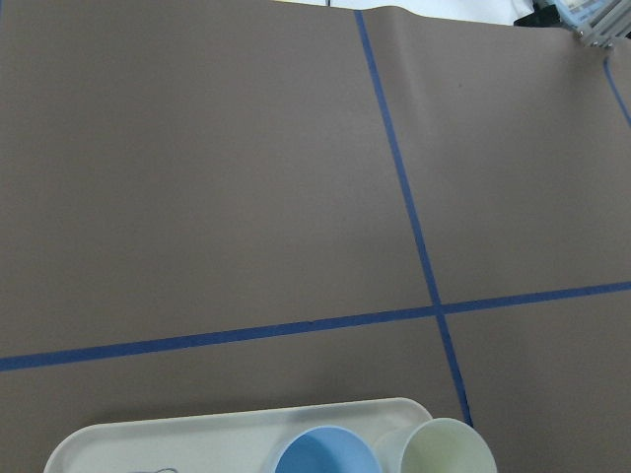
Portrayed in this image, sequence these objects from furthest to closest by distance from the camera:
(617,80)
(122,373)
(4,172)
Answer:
(617,80)
(4,172)
(122,373)

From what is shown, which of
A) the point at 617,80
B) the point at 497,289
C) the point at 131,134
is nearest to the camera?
the point at 131,134

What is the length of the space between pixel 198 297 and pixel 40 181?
0.17 metres

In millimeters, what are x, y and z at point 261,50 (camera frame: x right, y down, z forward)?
(-61, -214, 519)

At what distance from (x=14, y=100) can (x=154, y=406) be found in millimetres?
305

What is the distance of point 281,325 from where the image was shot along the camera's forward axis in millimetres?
409

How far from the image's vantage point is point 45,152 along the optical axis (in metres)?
0.41

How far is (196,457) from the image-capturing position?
0.35 metres

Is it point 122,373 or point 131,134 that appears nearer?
point 122,373

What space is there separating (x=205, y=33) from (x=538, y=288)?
0.46m

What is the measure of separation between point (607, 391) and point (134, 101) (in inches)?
22.37

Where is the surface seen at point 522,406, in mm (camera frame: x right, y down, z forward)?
(200, 163, 444)

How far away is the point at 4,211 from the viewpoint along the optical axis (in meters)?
0.38

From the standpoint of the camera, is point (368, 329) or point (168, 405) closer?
point (168, 405)

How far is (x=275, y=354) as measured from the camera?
399mm

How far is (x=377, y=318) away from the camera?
0.44 m

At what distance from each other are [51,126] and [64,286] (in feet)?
0.50

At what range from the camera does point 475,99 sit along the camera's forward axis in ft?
1.93

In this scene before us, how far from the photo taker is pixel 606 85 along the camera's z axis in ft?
2.22

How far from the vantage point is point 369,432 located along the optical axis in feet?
1.29

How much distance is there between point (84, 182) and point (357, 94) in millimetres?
308

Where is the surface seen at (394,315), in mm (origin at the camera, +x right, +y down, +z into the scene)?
(76, 74, 443)
